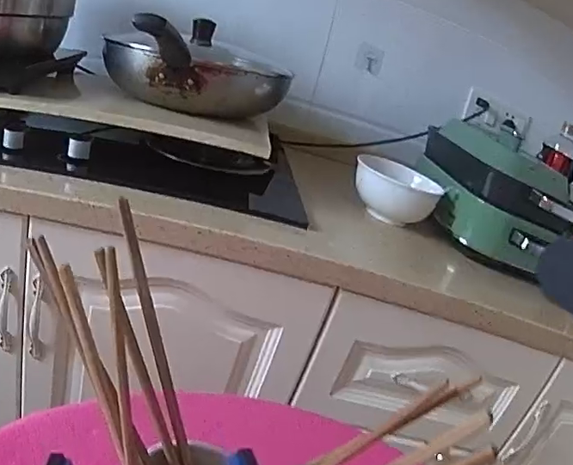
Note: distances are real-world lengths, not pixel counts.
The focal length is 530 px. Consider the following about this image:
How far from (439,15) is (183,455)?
1.101 meters

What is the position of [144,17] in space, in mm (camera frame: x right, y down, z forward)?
(-131, -227, 503)

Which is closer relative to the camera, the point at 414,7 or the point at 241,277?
the point at 241,277

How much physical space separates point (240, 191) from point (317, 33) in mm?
514

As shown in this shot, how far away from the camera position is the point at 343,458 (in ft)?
0.795

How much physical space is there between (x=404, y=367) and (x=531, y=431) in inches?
11.81

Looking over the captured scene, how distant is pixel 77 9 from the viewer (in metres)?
1.026

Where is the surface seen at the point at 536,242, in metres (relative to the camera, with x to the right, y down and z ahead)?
(0.405, -0.002, 0.786)

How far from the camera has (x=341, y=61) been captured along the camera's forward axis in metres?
1.118

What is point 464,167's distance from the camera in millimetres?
868

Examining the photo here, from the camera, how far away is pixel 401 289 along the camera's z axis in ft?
2.204

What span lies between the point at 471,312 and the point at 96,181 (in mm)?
532

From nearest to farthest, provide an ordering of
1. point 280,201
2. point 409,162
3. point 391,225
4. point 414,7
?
point 280,201, point 391,225, point 414,7, point 409,162

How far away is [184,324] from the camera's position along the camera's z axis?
68.4 centimetres

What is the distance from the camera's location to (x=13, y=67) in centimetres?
69.1

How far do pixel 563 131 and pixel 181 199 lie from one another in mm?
868

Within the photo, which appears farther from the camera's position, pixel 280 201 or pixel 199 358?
pixel 280 201

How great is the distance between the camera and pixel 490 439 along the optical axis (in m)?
0.803

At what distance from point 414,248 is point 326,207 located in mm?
150

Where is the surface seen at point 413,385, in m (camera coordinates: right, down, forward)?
(0.194, 0.214, 0.746)

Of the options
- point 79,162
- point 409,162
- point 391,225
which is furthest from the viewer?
point 409,162

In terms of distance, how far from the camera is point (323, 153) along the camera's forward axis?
45.43 inches

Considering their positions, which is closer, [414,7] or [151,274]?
[151,274]
